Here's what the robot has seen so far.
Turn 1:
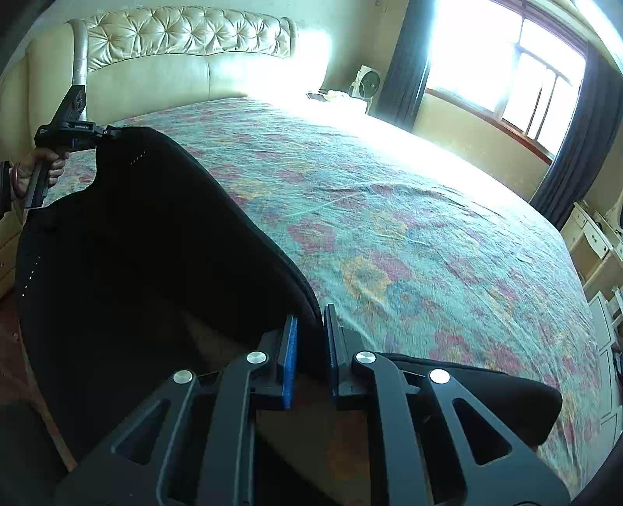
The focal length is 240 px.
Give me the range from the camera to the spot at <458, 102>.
2.014m
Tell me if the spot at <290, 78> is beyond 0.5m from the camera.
Yes
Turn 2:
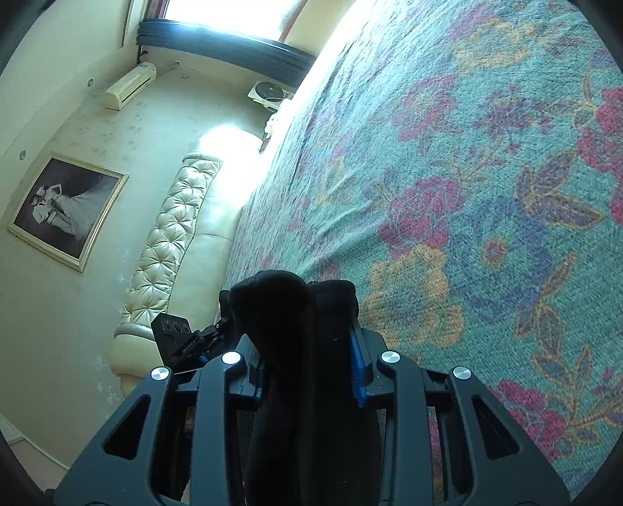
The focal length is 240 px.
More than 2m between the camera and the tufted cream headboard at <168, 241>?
No
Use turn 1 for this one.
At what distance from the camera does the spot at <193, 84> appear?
0.799m
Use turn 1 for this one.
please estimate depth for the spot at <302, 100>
1.232m
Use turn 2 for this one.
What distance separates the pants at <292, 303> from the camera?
0.092m
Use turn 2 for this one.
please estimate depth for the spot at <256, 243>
0.721m
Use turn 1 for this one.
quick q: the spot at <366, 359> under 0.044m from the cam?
No
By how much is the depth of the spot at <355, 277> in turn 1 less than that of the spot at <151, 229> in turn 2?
0.975m
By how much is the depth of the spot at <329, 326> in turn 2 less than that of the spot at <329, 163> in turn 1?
0.476m
